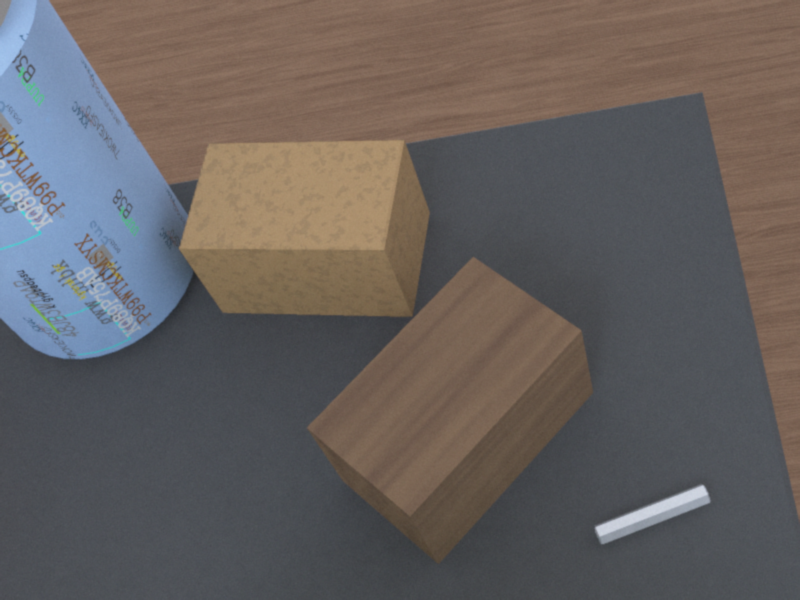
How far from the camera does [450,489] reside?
0.334m

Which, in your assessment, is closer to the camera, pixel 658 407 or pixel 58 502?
pixel 658 407

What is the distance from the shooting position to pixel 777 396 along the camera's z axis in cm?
131.5

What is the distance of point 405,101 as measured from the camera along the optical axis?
1.651 m

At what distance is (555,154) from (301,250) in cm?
10.5

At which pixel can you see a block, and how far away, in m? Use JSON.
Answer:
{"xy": [455, 407], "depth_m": 0.337}

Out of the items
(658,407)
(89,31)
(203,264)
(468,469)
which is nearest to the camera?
(468,469)

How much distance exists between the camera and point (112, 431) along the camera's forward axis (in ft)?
1.333

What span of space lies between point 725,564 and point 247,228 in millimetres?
176

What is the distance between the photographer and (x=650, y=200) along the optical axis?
40.6 cm

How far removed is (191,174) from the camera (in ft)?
5.477

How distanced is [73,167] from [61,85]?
2.5cm

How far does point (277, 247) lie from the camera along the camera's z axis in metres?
0.377

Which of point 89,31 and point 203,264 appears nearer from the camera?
point 203,264

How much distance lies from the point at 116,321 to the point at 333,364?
7.5 cm

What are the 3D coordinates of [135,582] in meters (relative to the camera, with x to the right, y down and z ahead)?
(-0.083, 0.088, 0.376)

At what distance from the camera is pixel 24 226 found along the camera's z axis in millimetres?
354

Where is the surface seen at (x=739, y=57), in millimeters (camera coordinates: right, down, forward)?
(442, -316, 1563)
